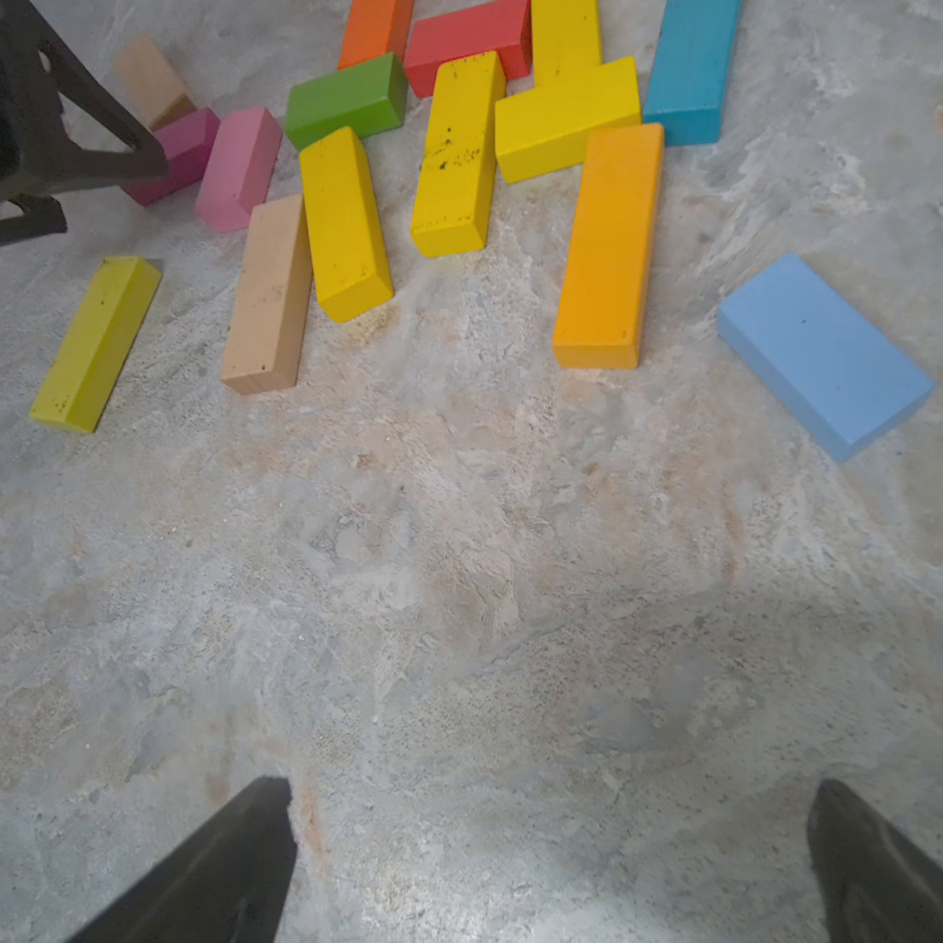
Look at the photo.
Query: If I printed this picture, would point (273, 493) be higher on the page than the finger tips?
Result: Yes.
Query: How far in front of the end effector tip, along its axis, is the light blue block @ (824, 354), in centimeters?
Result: Estimated 10.0 cm.
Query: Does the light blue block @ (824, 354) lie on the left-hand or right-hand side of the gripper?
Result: From what I can see, right.
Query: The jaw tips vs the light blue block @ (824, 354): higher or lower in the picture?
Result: In the picture, the jaw tips appear lower than the light blue block @ (824, 354).
